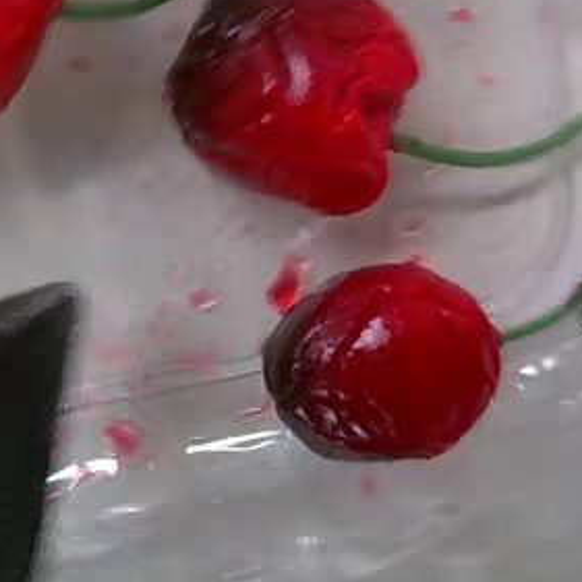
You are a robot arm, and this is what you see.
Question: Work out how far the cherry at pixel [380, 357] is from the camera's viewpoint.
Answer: 9.9 cm

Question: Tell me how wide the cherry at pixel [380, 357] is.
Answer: 2.9 cm

